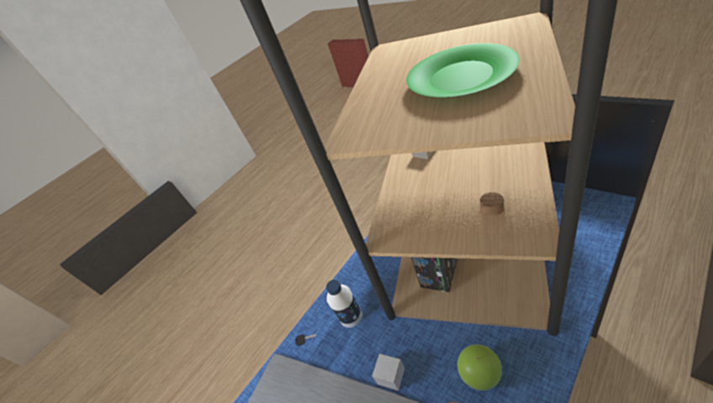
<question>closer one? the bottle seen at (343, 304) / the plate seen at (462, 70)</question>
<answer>The plate.</answer>
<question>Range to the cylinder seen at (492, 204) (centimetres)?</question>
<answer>60 cm.</answer>
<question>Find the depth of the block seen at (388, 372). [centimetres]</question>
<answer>66 cm.</answer>
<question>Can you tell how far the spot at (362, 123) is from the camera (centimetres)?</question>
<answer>52 cm.</answer>
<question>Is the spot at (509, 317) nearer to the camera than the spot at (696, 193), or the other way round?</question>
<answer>The spot at (509, 317).</answer>
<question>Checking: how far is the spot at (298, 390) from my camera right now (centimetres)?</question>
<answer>71 cm.</answer>
